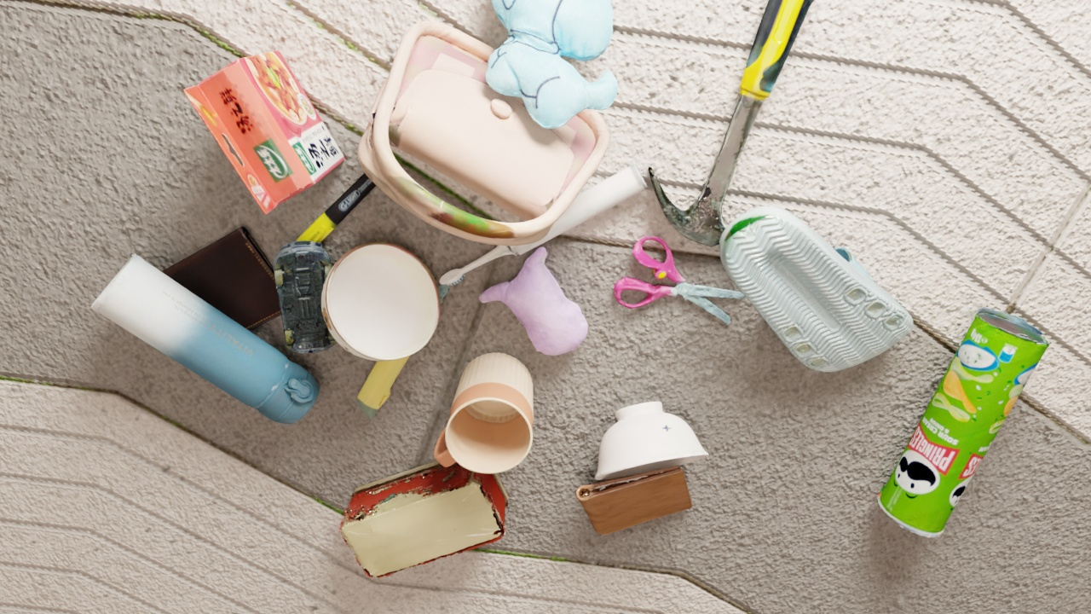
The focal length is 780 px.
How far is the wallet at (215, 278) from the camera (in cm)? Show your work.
Edges: (207, 246), (253, 328)
True size across the line of sight ≈ 9.5 cm
Size in the image = √((253 − 207)² + (328 − 246)²) = 94 px
Distance from the camera = focal length × true size ÷ size in the image = 780 × 9.5 ÷ 94 = 78.8 cm
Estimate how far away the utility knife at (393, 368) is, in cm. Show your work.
Edges: (439, 284), (367, 414)
True size across the line of sight ≈ 15.3 cm
Size in the image = √((439 − 367)² + (414 − 284)²) = 149 px
Distance from the camera = focal length × true size ÷ size in the image = 780 × 15.3 ÷ 149 = 80.1 cm
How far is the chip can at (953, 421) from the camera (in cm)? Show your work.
Edges: (1019, 318), (902, 526)
True size across the line of sight ≈ 24.4 cm
Size in the image = √((1019 − 902)² + (526 − 318)²) = 239 px
Distance from the camera = focal length × true size ÷ size in the image = 780 × 24.4 ÷ 239 = 79.6 cm
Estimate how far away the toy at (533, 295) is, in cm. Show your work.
Edges: (519, 271), (578, 347)
True size across the line of sight ≈ 9.6 cm
Size in the image = √((578 − 519)² + (347 − 271)²) = 96 px
Distance from the camera = focal length × true size ÷ size in the image = 780 × 9.6 ÷ 96 = 78.0 cm
